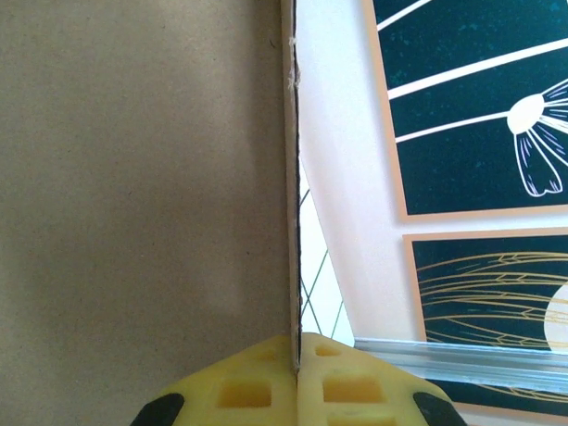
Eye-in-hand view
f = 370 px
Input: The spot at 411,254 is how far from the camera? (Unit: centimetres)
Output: The depth is 52.1 centimetres.
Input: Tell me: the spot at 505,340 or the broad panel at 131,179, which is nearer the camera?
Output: Looks like the broad panel at 131,179.
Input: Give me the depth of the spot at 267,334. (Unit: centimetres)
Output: 11.3 centimetres from the camera.
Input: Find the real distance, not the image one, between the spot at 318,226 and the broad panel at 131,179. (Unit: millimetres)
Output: About 389 millimetres apart.
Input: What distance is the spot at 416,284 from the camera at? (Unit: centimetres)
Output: Looks like 54.8 centimetres.
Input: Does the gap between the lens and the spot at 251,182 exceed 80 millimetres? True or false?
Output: True
